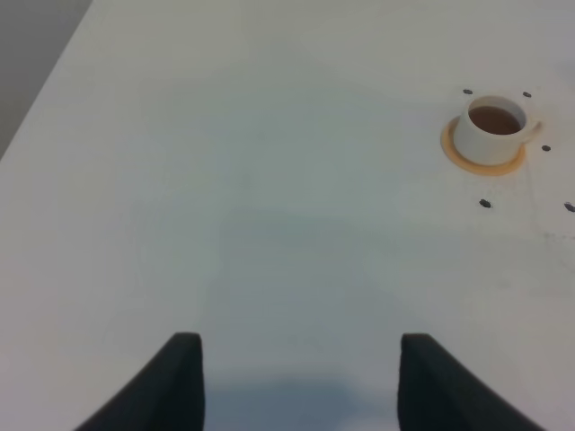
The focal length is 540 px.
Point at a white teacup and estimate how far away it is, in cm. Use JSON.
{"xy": [488, 148], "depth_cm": 43.1}
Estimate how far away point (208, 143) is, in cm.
46.0
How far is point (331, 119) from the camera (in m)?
0.48
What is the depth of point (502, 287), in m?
0.37
